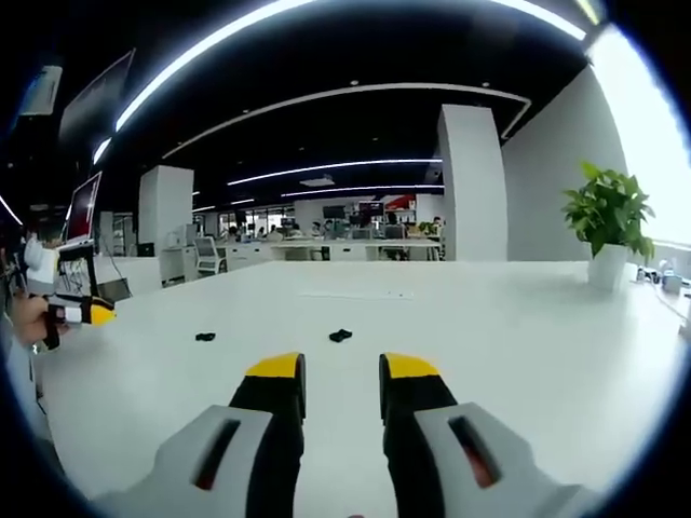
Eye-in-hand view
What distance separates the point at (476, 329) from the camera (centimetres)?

Roughly 30.0 cm

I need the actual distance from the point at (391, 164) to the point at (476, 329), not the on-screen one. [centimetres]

Roughly 507.6 cm

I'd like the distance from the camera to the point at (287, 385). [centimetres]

Roughly 7.6 cm

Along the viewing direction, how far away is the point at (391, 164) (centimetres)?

Roughly 478.6 cm

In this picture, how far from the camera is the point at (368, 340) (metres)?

Roughly 0.304 m

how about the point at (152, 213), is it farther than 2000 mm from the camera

Yep

